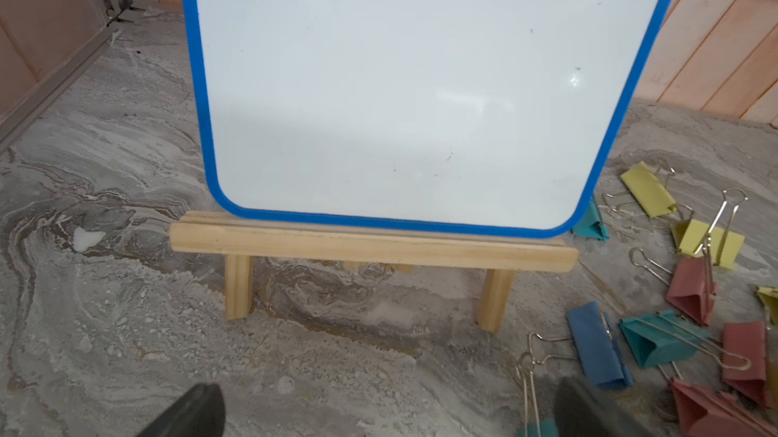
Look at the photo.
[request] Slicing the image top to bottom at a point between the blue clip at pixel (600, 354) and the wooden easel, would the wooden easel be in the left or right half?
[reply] left
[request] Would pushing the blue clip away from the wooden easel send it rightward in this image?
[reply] yes
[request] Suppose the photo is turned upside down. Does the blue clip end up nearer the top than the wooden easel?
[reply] yes
